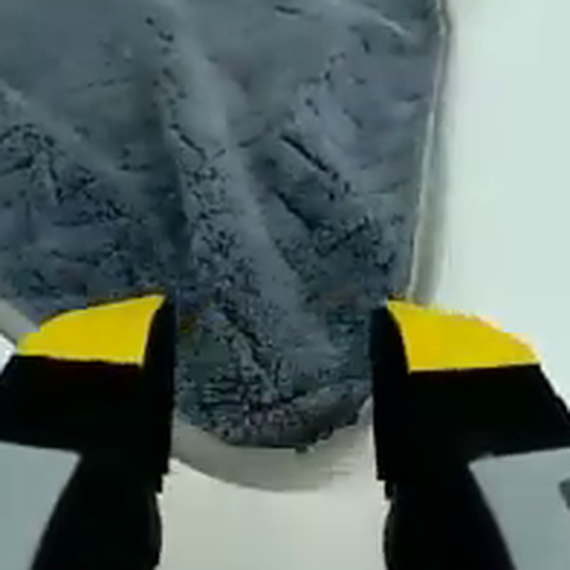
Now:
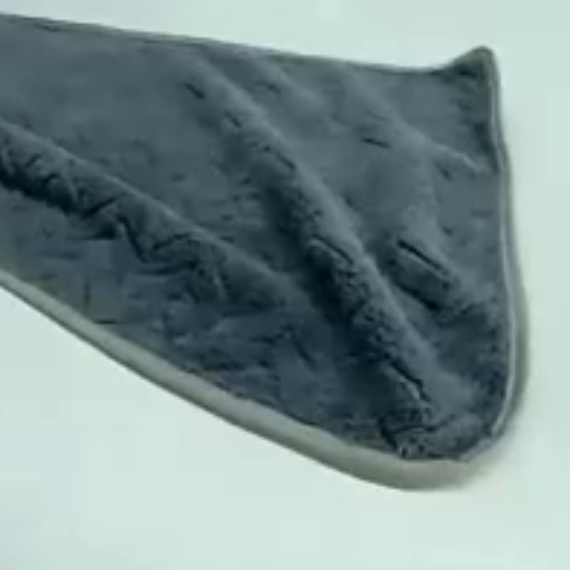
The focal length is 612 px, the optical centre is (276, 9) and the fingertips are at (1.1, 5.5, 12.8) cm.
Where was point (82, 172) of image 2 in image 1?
out of view
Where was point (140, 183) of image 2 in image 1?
[4, 70]
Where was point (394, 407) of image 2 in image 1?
[214, 371]
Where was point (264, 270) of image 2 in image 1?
[112, 169]
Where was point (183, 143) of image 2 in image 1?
[71, 22]
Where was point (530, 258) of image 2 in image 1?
[461, 153]
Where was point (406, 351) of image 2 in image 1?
[245, 290]
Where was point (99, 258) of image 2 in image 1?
out of view
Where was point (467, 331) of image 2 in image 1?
[349, 262]
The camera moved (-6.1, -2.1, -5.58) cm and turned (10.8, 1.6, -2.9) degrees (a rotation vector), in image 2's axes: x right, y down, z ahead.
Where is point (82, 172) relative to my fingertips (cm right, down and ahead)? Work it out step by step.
In image 1: out of view, so can't triangulate
Depth by eye ≈ 29.0 cm
Right of the camera ≈ -9.8 cm
Down from the camera ≈ 8.2 cm
From the fingertips = (right, down, depth) − fingertips = (-9.8, 8.2, 29.0) − (1.1, 5.5, 12.8) = (-10.9, 2.7, 16.2) cm
Would closing now pinch that exact spot? no
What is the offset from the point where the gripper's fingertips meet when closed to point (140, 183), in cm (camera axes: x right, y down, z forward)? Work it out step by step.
In image 1: (4, 70)
Lens distortion: significant, but it mostly cancels in the depth
Without the rotation = (4, 70) rotated by (-10.8, -1.6, 2.9) degrees = (-33, 177)
Disparity in x = -33 − 140 = -173 px
Pixels from centre = -33 − 276 = -309 px
Depth = (focal length × move right − pixels from centre × move ahead) / disparity = (612 × (-6.1) − (-309) × (-5.58)) / (-173) = (-3733.2 − 1724.22) / (-173) = -5457.42 / (-173) = 31.5 cm
Right of the camera ≈ -7.3 cm
Down from the camera ≈ 9.4 cm
From the fingertips = (right, down, depth) − fingertips = (-7.3, 9.4, 31.5) − (1.1, 5.5, 12.8) = (-8.4, 3.9, 18.7) cm
Would closing now pinch that exact spot? no
